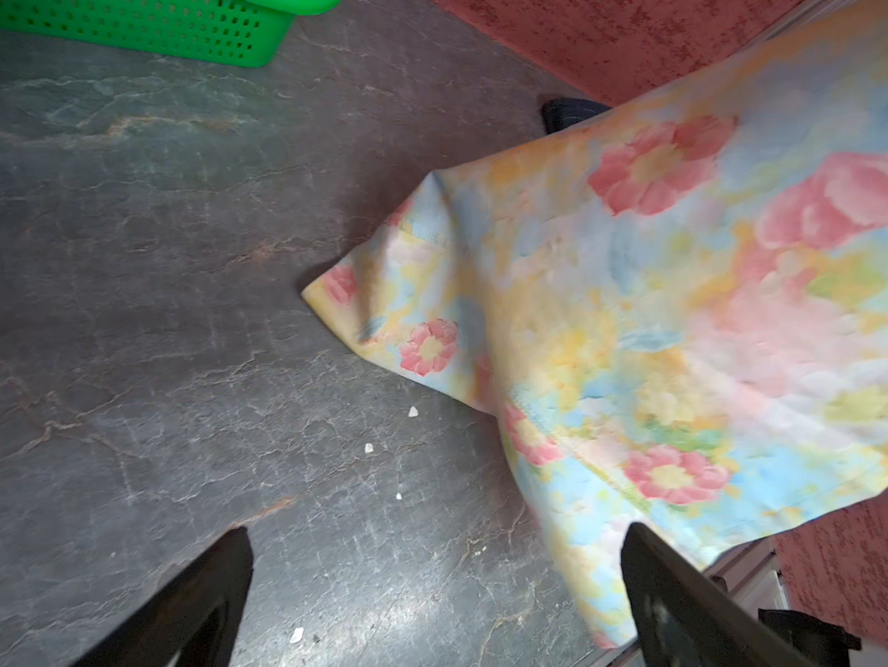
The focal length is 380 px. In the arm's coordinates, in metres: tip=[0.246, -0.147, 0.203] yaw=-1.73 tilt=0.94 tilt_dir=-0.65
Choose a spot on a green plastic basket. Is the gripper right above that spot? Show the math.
Green plastic basket: at (219, 31)
Going straight down, the gripper lands at: (271, 500)
Error right in the picture ≈ -0.081 m
Error up in the picture ≈ 0.289 m
Picture right, in the arm's axes = (cos(yaw), sin(yaw)) = (cos(-1.73), sin(-1.73)) = (-0.159, -0.987)
Picture up, in the arm's axes = (-sin(yaw), cos(yaw)) = (0.987, -0.159)
Move = error right * picture right + error up * picture up = -0.081 * (-0.159, -0.987) + 0.289 * (0.987, -0.159) = (0.298, 0.034) m
Target = tip + move = (0.246, -0.147) + (0.298, 0.034) = (0.544, -0.113) m
Length of the move = sqrt(0.298^2 + 0.034^2) = 0.300 m
Lined up (within 0.02 m)? 0.300 >= 0.02, so no
